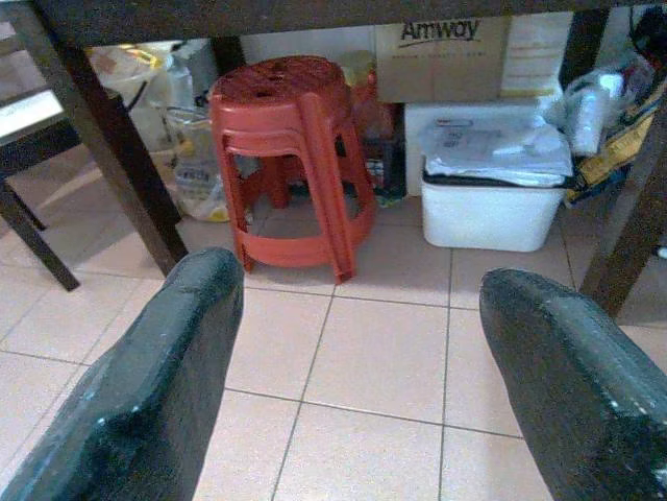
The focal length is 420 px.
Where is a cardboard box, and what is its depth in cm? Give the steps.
Location: (448, 60)
Endpoints: (377, 62), (502, 58)
Size in the image = √((502 − 377)² + (62 − 58)²) = 125 px
Actual size ≈ 29.5 cm
Distance = focal length × actual size / size in the image = 420 × 29.5 / 125 = 99.1 cm
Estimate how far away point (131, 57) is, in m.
1.25
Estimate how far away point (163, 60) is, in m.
1.21
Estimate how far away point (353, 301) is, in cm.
102.2
